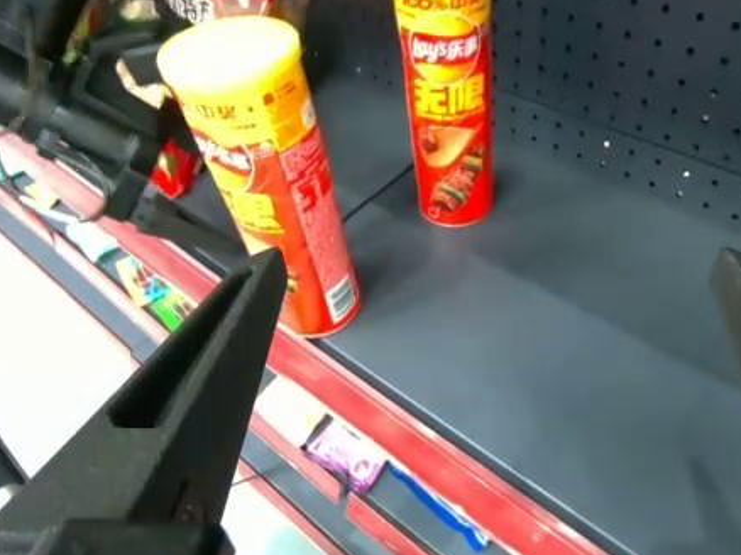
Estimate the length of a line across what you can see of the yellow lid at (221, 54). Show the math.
Physical size ~ 6.7 cm
Opposite edges: (160, 67), (299, 39)
Size in the image = sqrt((299 - 160)**2 + (67 - 39)**2) = 142 px
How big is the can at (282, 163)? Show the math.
Physical size ~ 20.9 cm
Opposite edges: (213, 20), (355, 312)
Size in the image = sqrt((355 - 213)**2 + (312 - 20)**2) = 325 px
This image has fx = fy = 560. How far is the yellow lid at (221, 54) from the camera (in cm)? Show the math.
Depth = focal length * physical size / size in the image = 560 * 6.7 / 142 = 26.4 cm
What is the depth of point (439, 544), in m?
0.700
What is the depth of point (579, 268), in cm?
44.6
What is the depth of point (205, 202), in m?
0.528
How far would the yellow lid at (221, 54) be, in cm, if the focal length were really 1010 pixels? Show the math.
Depth = focal length * physical size / size in the image = 1010 * 6.7 / 142 = 47.7 cm
